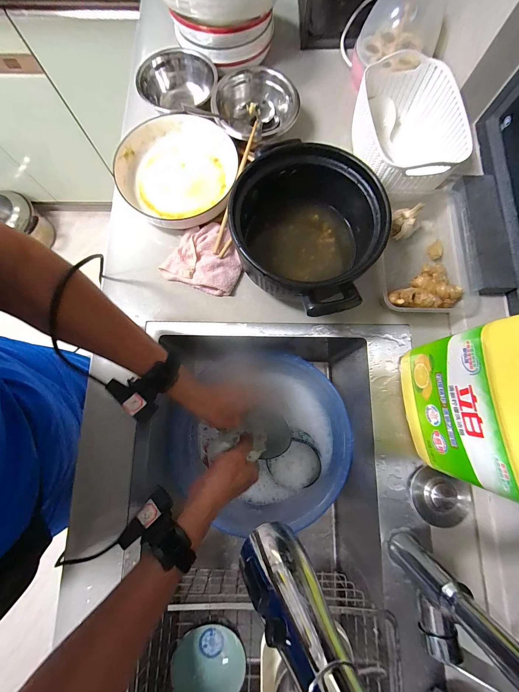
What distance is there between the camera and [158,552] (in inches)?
12.06

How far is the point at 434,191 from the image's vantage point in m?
0.45

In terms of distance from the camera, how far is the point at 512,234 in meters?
0.41

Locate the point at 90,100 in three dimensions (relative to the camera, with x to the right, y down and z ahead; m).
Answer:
(-0.590, -0.854, 0.915)

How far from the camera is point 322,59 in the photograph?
1.837 feet

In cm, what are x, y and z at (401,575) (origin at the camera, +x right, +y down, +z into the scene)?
(20.4, 33.0, 37.8)

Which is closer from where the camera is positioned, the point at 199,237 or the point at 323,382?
the point at 199,237

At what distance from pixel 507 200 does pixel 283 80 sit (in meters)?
0.43

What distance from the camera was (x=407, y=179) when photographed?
42.3cm

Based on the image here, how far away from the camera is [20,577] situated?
0.33 m

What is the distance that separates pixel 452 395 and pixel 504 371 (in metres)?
0.08

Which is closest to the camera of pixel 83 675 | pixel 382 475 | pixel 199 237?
pixel 83 675

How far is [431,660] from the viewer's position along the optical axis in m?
0.36

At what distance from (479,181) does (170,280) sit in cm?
54.4

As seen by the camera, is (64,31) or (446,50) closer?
(446,50)

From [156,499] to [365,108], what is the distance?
73.3 centimetres

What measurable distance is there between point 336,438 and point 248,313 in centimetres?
30.2

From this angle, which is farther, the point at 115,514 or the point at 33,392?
the point at 115,514

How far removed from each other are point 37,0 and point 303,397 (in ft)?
3.87

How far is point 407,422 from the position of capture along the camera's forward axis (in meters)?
0.40

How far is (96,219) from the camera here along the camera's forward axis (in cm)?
149.7

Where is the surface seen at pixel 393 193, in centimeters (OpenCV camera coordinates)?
(22.8, -26.0, 44.9)

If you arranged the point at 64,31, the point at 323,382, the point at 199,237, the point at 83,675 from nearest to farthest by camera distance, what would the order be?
the point at 83,675 < the point at 199,237 < the point at 323,382 < the point at 64,31
